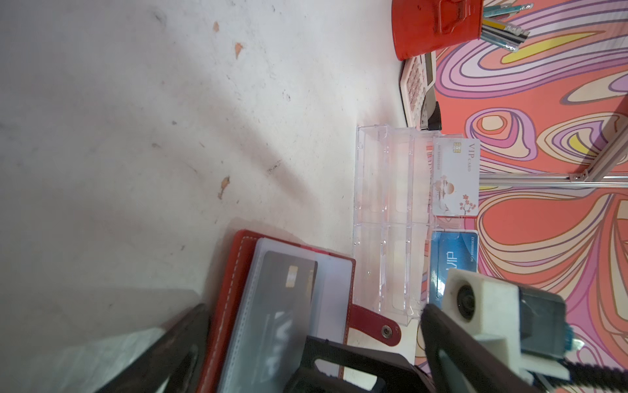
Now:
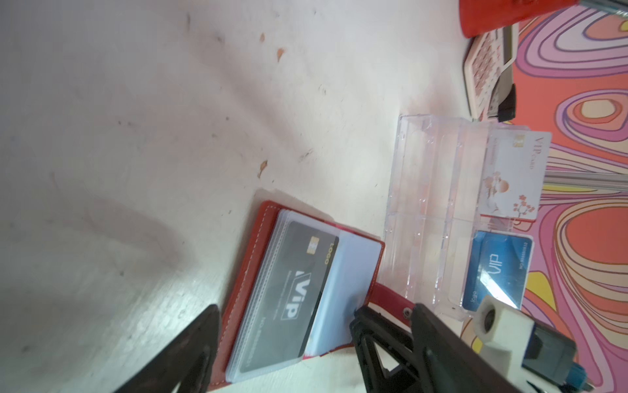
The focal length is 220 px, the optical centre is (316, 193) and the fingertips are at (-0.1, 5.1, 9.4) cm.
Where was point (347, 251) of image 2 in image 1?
[325, 276]
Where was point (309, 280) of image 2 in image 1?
[291, 321]
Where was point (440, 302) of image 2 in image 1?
[410, 307]
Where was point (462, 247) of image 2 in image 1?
[421, 249]
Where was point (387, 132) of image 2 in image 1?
[349, 142]
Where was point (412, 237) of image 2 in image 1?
[379, 246]
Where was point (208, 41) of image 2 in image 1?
[149, 22]
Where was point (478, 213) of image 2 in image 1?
[432, 215]
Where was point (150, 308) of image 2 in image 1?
out of view
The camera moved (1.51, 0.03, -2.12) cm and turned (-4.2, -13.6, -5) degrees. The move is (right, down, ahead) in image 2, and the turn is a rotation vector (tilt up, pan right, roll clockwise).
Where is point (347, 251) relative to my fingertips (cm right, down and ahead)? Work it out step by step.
Same point in image 1: (325, 276)
Lens distortion: small
Without the rotation = (325, 276) rotated by (4.2, 13.6, 5) degrees = (371, 263)
Parallax in x = 371 − 347 = 24 px
Pixels from centre = 371 − 316 = 55 px
Depth = (focal length × move right − pixels from centre × move ahead) ÷ parallax = (220 × 1.51 − 55 × (-2.12)) ÷ 24 = (332.2 − (-116.6)) ÷ 24 = 448.8 ÷ 24 = 18.7 cm
Right of the camera ≈ 2.6 cm
Down from the camera ≈ 4.6 cm
Offset = (right, down, depth) − fingertips = (2.6, 4.6, 18.7) − (-0.1, 5.1, 9.4) = (2.7, -0.5, 9.3) cm
Between the fingers? no
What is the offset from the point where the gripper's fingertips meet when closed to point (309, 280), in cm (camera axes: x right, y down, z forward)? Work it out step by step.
Same point in image 1: (291, 321)
Lens distortion: small
Without the rotation = (291, 321) rotated by (4.2, 13.6, 5) degrees = (333, 299)
Parallax in x = 333 − 309 = 24 px
Pixels from centre = 333 − 316 = 17 px
Depth = (focal length × move right − pixels from centre × move ahead) ÷ parallax = (220 × 1.51 − 17 × (-2.12)) ÷ 24 = (332.2 − (-36.04)) ÷ 24 = 368.24 ÷ 24 = 15.3 cm
Right of the camera ≈ -0.5 cm
Down from the camera ≈ 5.7 cm
Offset = (right, down, depth) − fingertips = (-0.5, 5.7, 15.3) − (-0.1, 5.1, 9.4) = (-0.4, 0.6, 5.9) cm
Between the fingers? no
